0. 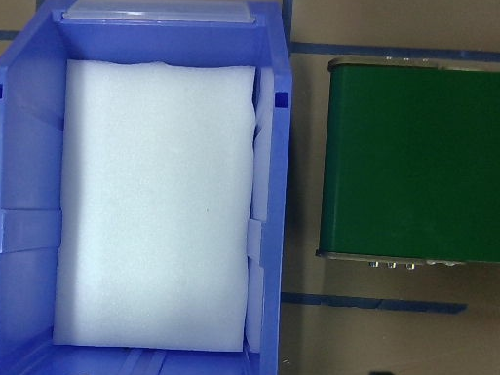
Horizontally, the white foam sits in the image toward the left.
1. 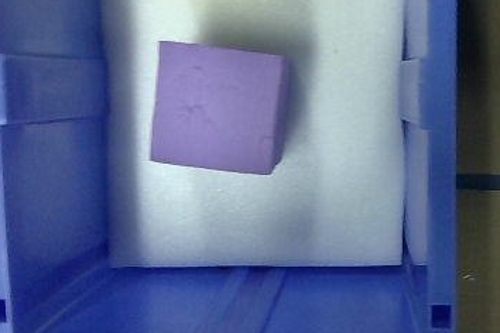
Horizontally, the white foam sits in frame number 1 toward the right.
